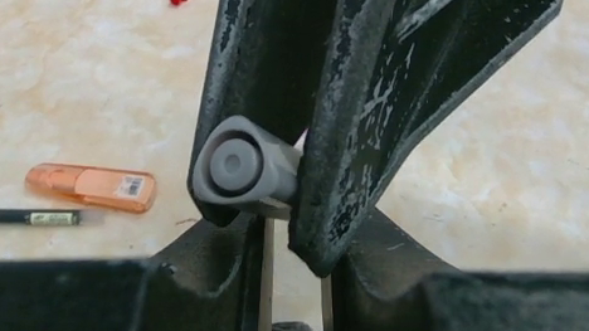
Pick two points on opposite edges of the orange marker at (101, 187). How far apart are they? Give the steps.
Actual size: about 8.7 cm
Edge pixels: (26, 178), (155, 194)
Size in the image = sqrt((155 - 26)^2 + (194 - 178)^2) = 130 px
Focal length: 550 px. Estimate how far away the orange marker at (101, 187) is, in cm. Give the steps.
Depth = focal length * actual size / size in the image = 550 * 8.7 / 130 = 36.8 cm
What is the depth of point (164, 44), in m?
0.452
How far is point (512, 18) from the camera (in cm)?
10.7
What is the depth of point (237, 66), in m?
0.080
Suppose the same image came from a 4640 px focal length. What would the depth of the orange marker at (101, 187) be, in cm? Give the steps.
Depth = focal length * actual size / size in the image = 4640 * 8.7 / 130 = 310.5 cm
